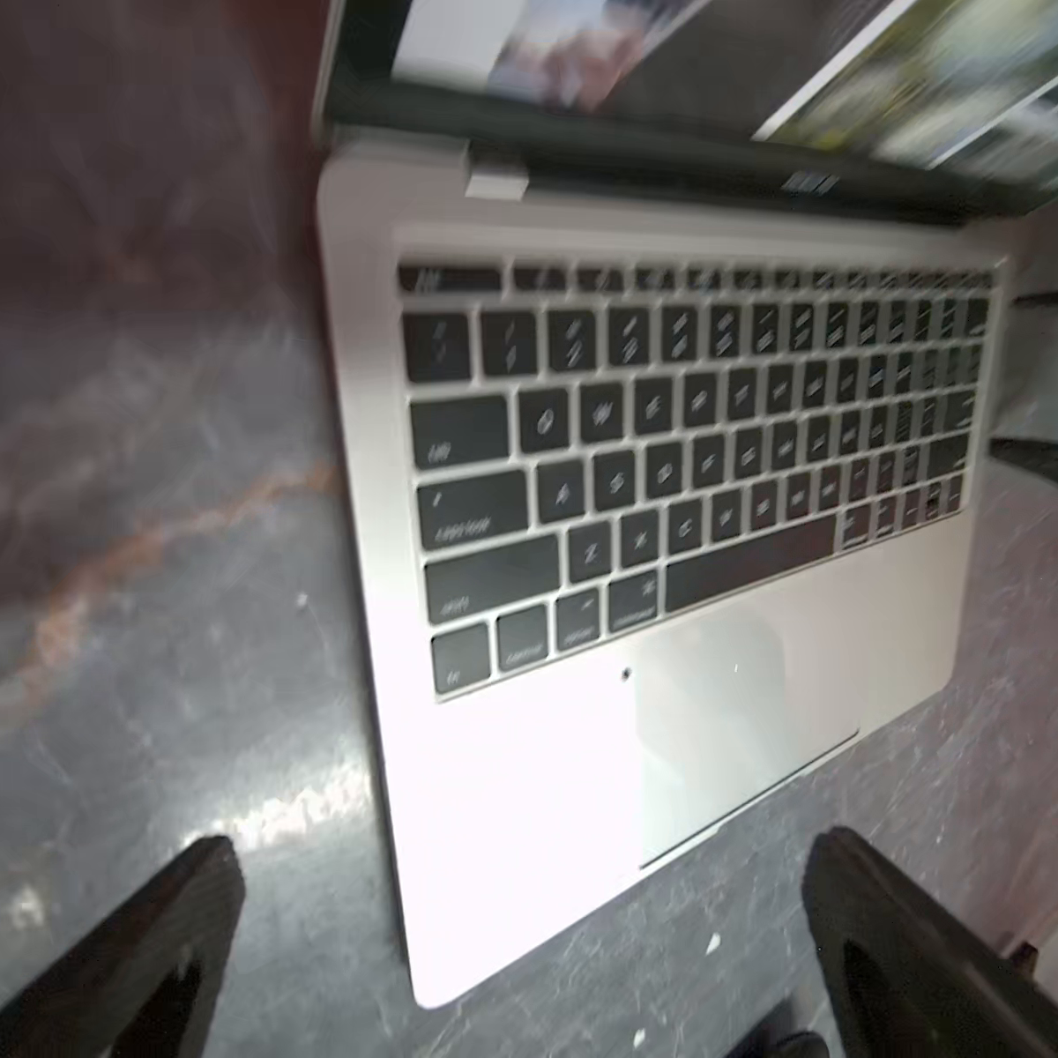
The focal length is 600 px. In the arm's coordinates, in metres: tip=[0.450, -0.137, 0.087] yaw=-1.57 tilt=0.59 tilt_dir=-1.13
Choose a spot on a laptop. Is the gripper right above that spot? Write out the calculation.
Laptop: at (667, 255)
Where the gripper would land: (387, 679)
Gap right in the picture ≈ 0.087 m
Gap up in the picture ≈ 0.102 m
Picture right, in the arm's axes = (cos(yaw), sin(yaw)) = (cos(-1.57), sin(-1.57)) = (0.001, -1.000)
Picture up, in the arm's axes = (-sin(yaw), cos(yaw)) = (1.000, 0.001)
Move = gap right * picture right + gap up * picture up = 0.087 * (0.001, -1.000) + 0.102 * (1.000, 0.001) = (0.102, -0.087) m
Target = tip + move = (0.450, -0.137) + (0.102, -0.087) = (0.552, -0.224) m
Length of the move = sqrt(0.102^2 + (-0.087)^2) = 0.134 m
Lined up (within 0.02 m)? 0.134 >= 0.02, so no
